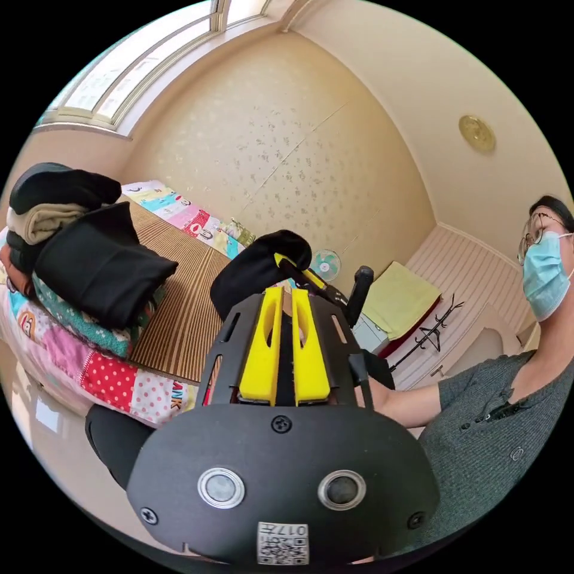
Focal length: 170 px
Input: Depth to the point at (155, 285), please. [m]
Output: 0.35 m
Input: how far away is the point at (198, 253) from the camera in this shot
[m]
Output: 0.90 m
Input: Camera-wise, the point at (425, 328) or the point at (213, 214), which is closer?
Output: The point at (213, 214)
Input: As seen in the photo, which lies farther from the camera: the point at (287, 144) or the point at (183, 348)?
Output: The point at (287, 144)
Input: The point at (381, 313) is how far from the camera, in m?
Output: 2.37 m
Input: what's the real distance the point at (287, 144) to the point at (425, 328)
[m]
Output: 3.04 m
